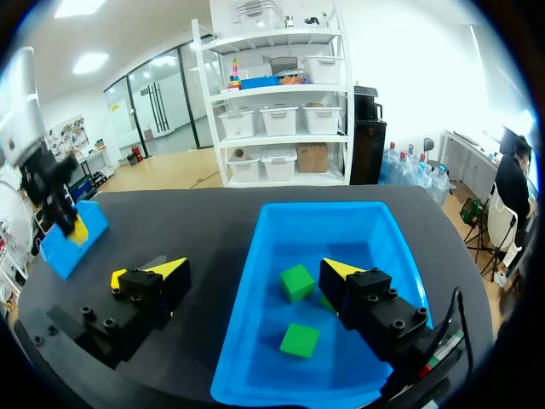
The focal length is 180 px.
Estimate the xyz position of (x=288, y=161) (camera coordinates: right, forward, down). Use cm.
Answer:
(21.5, 142.4, -30.2)

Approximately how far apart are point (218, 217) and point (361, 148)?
141.5cm

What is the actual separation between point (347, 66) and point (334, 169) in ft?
3.185

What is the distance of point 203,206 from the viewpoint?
380 millimetres

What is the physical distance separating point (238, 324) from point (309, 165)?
156.2cm

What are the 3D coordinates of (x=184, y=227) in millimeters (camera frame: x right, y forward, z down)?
(-151, 328, 57)

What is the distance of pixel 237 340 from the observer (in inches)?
3.95

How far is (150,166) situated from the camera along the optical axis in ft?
9.548

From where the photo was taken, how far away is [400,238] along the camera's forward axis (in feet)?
0.489

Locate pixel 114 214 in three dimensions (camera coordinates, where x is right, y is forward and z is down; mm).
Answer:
(-435, 401, 46)

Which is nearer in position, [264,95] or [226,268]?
[226,268]

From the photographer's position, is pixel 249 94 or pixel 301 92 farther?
pixel 301 92

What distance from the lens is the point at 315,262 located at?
0.745 ft

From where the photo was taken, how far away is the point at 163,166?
275.8 centimetres

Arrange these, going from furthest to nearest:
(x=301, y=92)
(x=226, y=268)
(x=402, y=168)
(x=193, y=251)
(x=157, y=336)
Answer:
(x=301, y=92) > (x=402, y=168) > (x=193, y=251) > (x=226, y=268) > (x=157, y=336)

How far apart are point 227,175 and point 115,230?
4.431 ft

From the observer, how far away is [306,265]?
0.736 ft

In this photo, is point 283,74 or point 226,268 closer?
point 226,268

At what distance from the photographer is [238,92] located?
118.2 cm

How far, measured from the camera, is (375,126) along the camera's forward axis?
117.9 cm

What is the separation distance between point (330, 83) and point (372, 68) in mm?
722

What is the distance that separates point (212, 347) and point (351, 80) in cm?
149.3

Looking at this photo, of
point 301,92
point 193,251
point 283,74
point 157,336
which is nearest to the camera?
point 157,336
